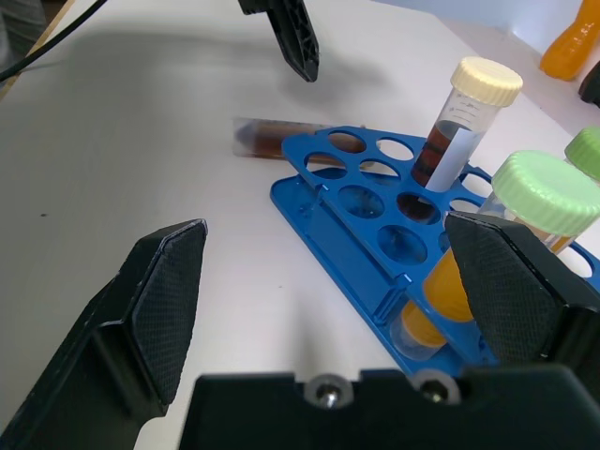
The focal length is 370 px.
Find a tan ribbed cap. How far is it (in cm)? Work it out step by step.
Pixel: (488, 82)
Endpoints: (458, 66), (516, 95)
Size in the image = sqrt((516 - 458)^2 + (95 - 66)^2) = 65 px
Actual size: about 3.1 cm
Depth = focal length * actual size / size in the image = 370 * 3.1 / 65 = 17.6 cm
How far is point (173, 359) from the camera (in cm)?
7.6
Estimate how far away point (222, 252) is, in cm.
22.2
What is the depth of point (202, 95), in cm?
33.1
